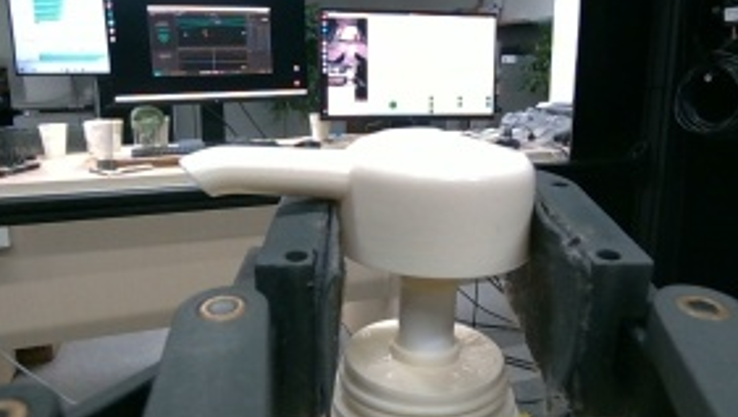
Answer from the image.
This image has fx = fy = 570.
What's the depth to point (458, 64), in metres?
approximately 1.828 metres
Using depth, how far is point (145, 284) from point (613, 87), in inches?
approximately 48.6 inches
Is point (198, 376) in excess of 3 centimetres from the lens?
yes
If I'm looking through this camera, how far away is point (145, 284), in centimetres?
approximately 148.1 centimetres
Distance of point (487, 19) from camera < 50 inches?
no
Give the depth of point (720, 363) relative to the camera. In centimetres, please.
approximately 6.4 centimetres
